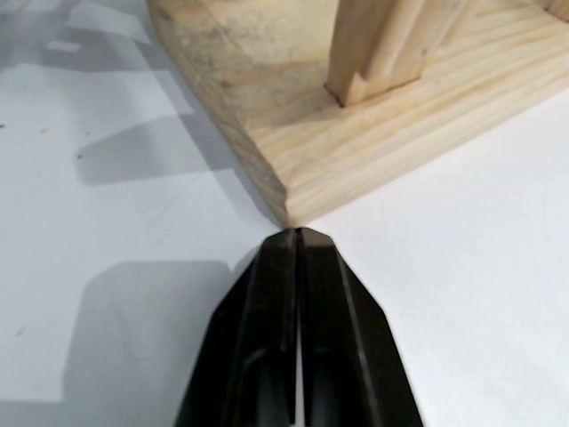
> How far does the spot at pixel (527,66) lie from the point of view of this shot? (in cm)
From where the picture was taken, the spot at pixel (527,66) is about 10.7 centimeters away.
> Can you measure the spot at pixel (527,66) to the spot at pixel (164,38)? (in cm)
Measured point to point, the spot at pixel (527,66) and the spot at pixel (164,38) are 15.8 centimeters apart.
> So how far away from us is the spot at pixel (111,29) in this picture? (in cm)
The depth of the spot at pixel (111,29) is 14.7 centimeters.
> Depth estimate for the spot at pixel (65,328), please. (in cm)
The photo places the spot at pixel (65,328) at a depth of 7.6 centimeters.
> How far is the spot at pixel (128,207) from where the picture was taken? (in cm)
From the viewpoint of this photo, the spot at pixel (128,207) is 9.6 centimeters away.
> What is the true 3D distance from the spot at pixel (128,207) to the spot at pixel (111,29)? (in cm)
The spot at pixel (128,207) and the spot at pixel (111,29) sit about 12.1 centimeters from each other.
